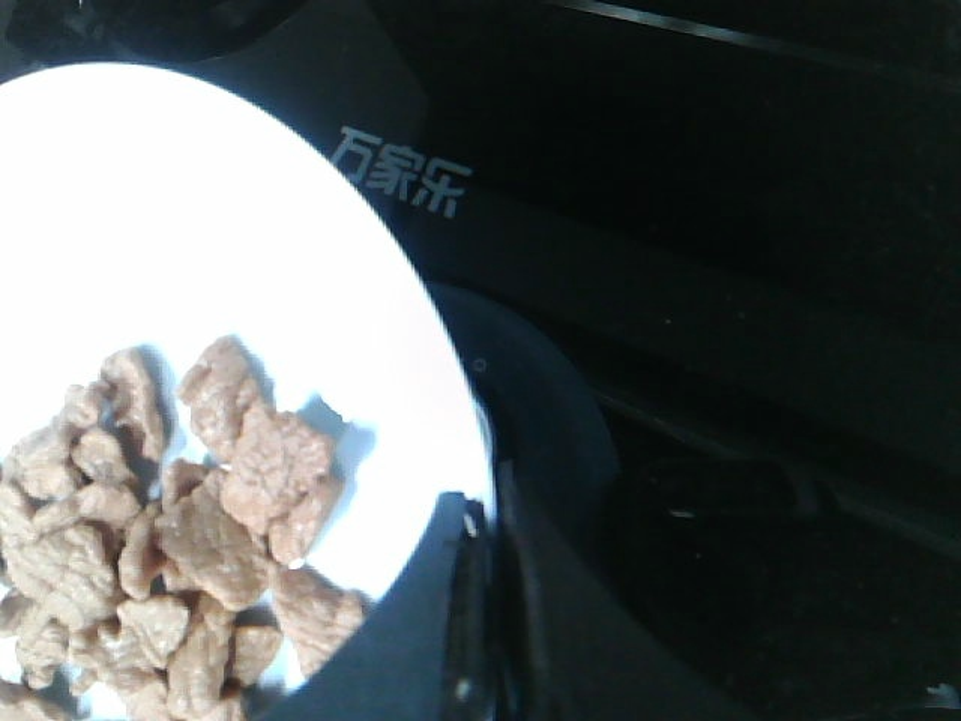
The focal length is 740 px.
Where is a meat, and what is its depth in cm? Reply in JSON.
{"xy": [218, 389], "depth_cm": 14.3}
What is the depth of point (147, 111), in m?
0.124
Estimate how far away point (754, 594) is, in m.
0.161
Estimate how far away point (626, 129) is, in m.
0.191
